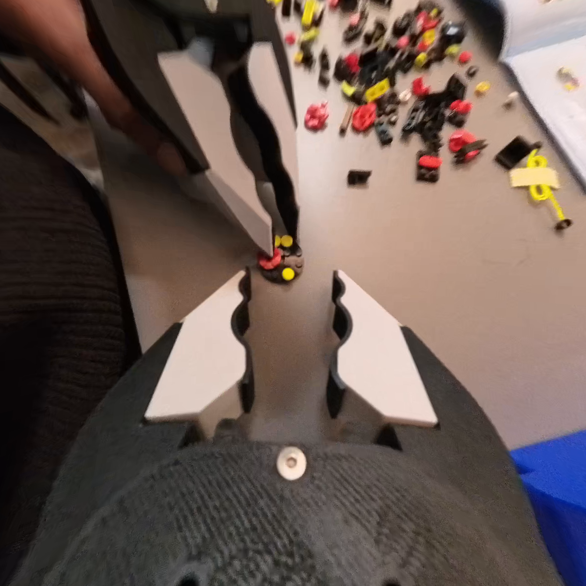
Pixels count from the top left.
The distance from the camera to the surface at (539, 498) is 10.3 cm.
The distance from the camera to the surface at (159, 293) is 16.7 cm.
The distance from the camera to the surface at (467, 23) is 22.2 cm.
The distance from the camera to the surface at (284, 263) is 16.7 cm.
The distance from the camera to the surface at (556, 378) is 15.7 cm.
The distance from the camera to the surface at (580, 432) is 14.8 cm.
